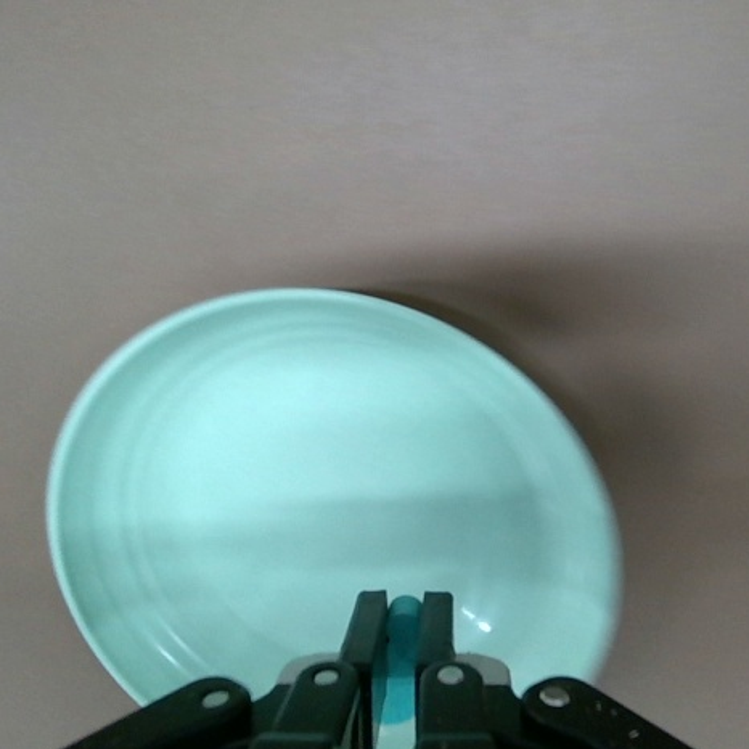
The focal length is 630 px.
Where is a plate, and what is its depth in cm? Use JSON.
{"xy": [285, 450], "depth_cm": 22.2}
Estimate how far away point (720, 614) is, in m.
0.23
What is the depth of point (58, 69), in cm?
19.5
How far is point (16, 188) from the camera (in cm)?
20.7
